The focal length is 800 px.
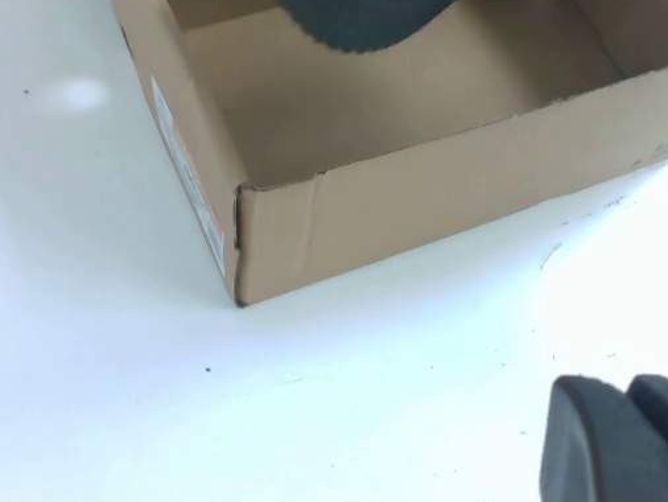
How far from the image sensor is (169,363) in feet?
1.412

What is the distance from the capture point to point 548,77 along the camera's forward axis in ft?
1.794

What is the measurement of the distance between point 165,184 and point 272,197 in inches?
6.50

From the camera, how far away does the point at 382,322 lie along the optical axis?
45.5 cm

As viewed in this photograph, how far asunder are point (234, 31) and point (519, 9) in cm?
20.0

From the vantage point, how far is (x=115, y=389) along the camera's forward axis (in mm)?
420

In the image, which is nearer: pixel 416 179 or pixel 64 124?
pixel 416 179

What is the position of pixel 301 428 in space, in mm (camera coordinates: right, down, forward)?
(-17, 94, 421)

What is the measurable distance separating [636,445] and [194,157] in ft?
1.145

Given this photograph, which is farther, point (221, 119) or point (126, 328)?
point (126, 328)

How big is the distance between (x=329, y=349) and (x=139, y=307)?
0.109 meters

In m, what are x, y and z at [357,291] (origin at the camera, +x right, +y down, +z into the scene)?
(0.013, 0.023, 0.462)

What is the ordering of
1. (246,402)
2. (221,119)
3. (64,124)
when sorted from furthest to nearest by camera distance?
1. (64,124)
2. (246,402)
3. (221,119)

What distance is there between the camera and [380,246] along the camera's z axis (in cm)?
45.1

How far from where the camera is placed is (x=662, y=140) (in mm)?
495

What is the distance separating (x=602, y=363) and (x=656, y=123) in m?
0.140

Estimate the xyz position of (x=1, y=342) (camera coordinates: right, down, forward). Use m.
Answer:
(-0.178, 0.049, 0.426)

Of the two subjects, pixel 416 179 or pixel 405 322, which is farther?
pixel 405 322

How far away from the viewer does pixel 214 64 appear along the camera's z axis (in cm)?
52.1

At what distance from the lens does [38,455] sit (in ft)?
1.314

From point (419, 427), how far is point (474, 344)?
60 mm

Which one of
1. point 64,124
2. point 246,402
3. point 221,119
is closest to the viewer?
point 221,119

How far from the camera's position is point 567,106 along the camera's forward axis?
0.391 m
